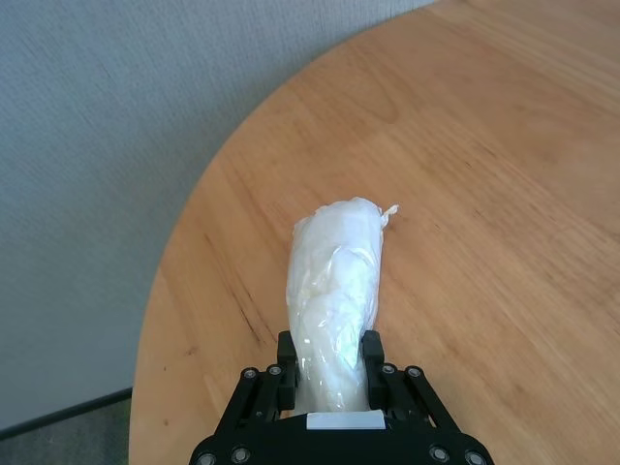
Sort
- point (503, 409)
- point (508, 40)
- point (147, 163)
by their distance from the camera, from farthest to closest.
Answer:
point (147, 163)
point (508, 40)
point (503, 409)

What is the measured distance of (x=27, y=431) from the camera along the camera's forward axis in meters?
0.994

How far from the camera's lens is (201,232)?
25.6 cm

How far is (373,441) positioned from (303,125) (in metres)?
0.241

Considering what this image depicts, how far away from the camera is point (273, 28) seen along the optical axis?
33.0 centimetres

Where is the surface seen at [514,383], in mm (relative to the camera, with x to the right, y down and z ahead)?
(98, 69, 176)

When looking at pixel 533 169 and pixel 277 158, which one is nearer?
pixel 533 169

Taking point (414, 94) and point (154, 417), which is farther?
point (414, 94)

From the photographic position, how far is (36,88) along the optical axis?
1.042 feet

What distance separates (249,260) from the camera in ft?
0.779

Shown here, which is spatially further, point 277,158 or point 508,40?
point 508,40

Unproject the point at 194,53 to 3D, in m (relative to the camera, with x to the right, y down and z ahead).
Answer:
(-0.097, -0.159, 0.329)

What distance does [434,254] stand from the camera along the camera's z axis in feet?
0.714

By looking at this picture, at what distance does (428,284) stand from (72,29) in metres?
0.319

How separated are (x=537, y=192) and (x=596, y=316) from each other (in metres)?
0.078

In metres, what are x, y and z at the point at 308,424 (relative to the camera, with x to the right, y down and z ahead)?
(0.001, 0.052, 0.105)

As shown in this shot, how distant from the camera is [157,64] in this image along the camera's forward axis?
32.8 centimetres

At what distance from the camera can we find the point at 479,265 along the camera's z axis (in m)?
0.209

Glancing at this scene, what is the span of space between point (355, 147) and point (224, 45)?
0.159 meters

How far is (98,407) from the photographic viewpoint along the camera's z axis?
3.247ft

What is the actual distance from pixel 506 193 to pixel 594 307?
78 millimetres

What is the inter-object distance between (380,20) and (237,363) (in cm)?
32.2

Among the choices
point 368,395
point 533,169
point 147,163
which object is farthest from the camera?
point 147,163
